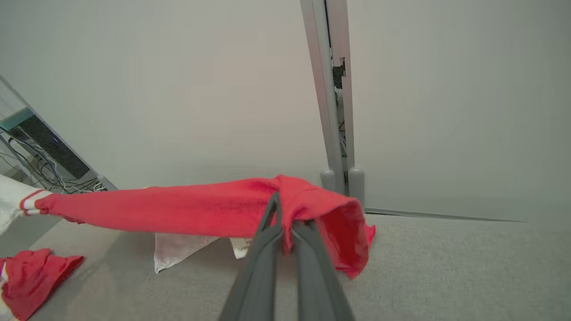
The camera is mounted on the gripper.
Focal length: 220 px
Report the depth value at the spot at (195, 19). 40.4cm.
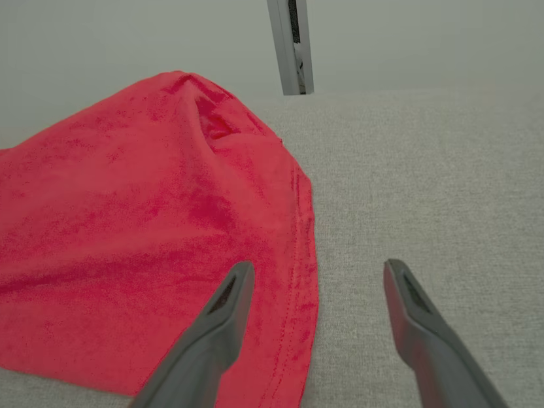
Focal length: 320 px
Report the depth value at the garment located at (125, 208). 24.8cm.
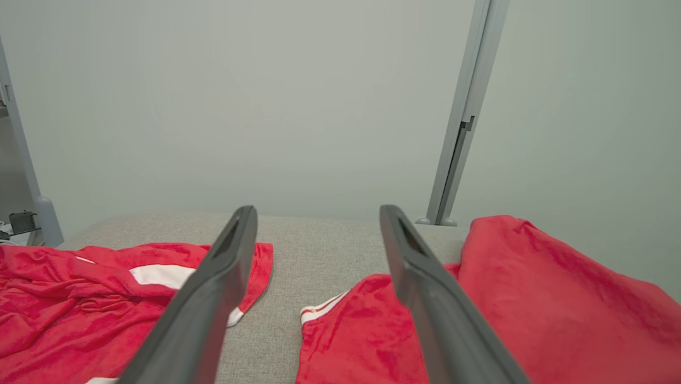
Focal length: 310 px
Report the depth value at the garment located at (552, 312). 28.8cm.
